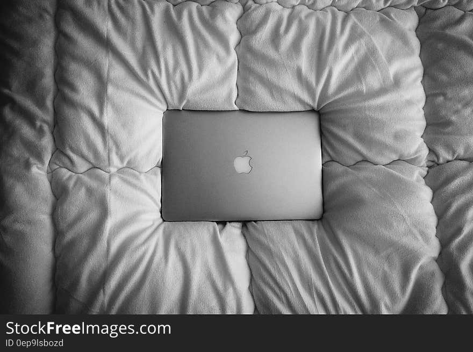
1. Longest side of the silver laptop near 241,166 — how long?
Approx. 32.3 centimeters
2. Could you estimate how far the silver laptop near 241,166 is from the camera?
Approx. 92.6 centimeters
